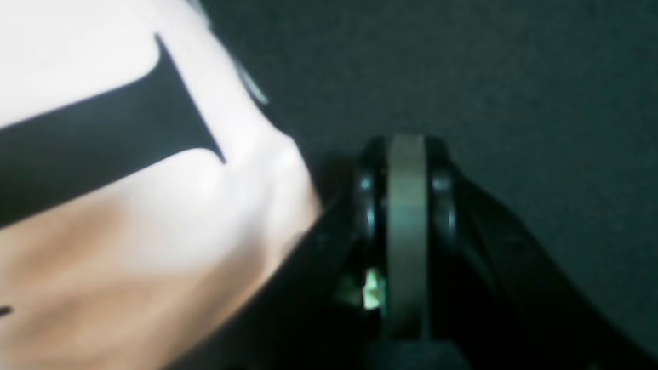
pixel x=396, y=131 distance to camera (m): 0.14
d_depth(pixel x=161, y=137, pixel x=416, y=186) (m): 0.03
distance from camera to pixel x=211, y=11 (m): 0.13
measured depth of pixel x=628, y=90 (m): 0.13
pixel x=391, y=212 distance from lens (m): 0.09
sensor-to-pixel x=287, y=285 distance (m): 0.07
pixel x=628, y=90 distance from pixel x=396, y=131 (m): 0.07
